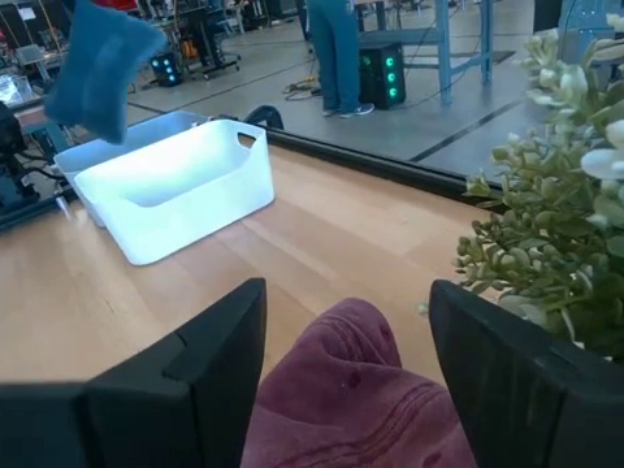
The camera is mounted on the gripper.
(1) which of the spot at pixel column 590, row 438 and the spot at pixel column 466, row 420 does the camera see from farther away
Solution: the spot at pixel column 466, row 420
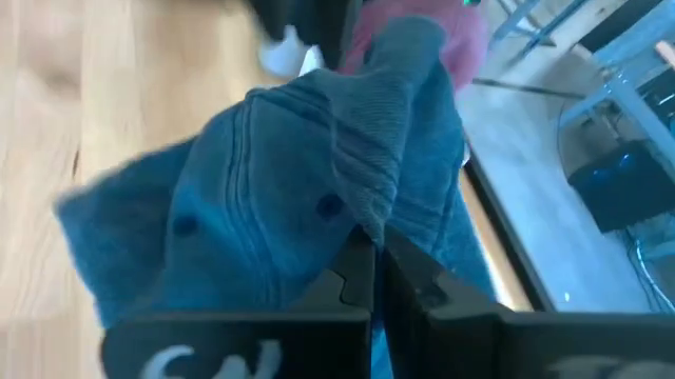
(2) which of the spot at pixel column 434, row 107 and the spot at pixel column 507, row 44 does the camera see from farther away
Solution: the spot at pixel column 507, row 44
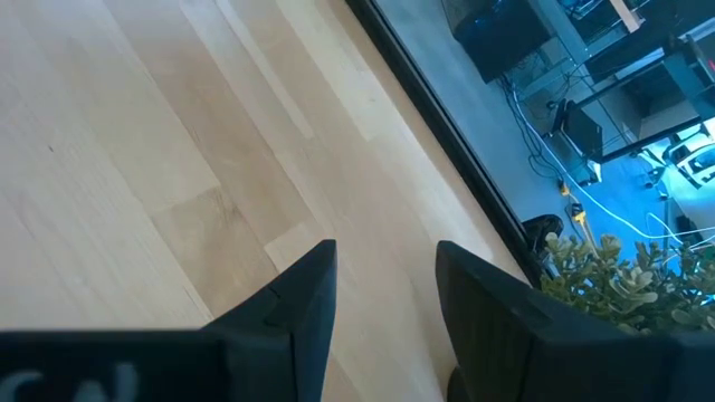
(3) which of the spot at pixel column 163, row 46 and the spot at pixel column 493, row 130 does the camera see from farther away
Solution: the spot at pixel column 493, row 130
